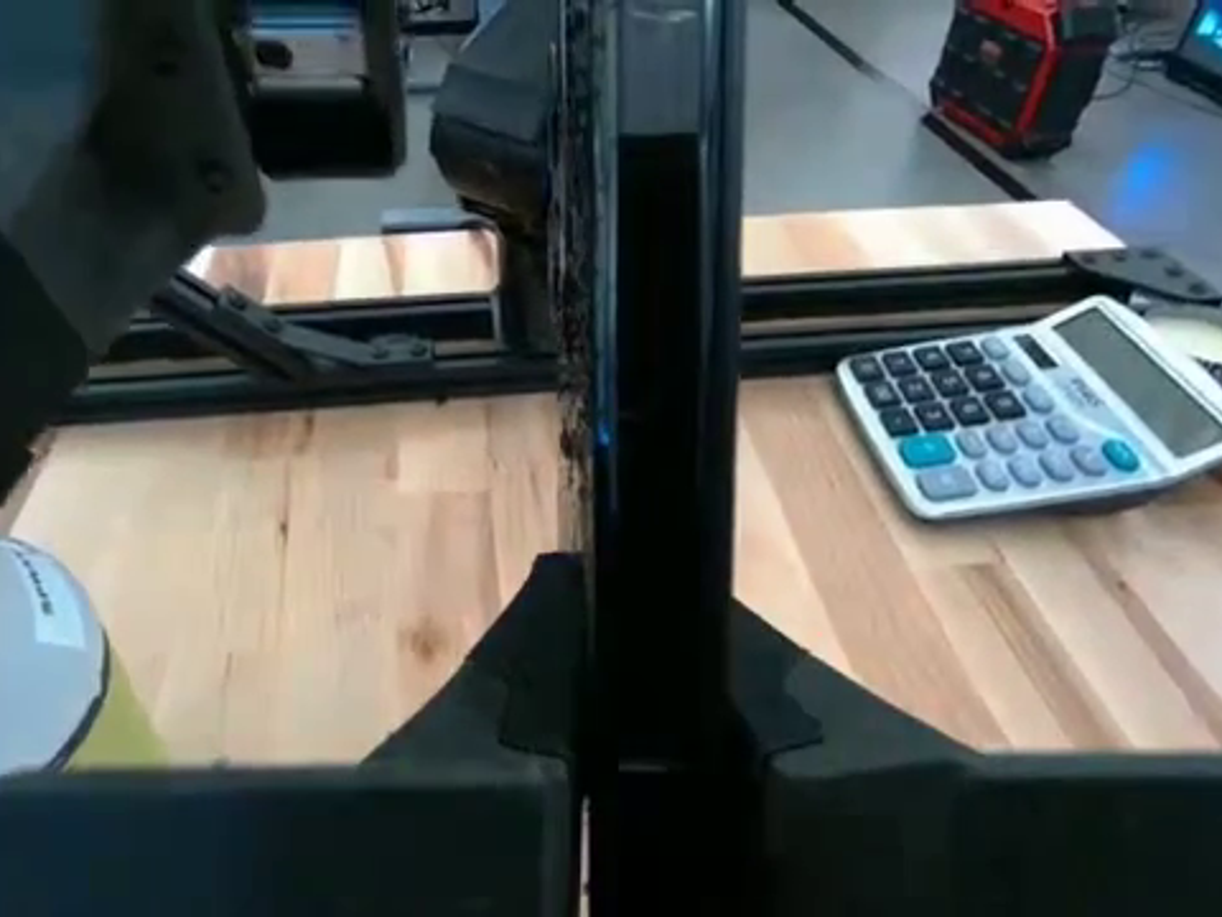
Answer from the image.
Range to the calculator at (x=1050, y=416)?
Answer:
14.9 in
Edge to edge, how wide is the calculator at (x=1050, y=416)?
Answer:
5.8 in
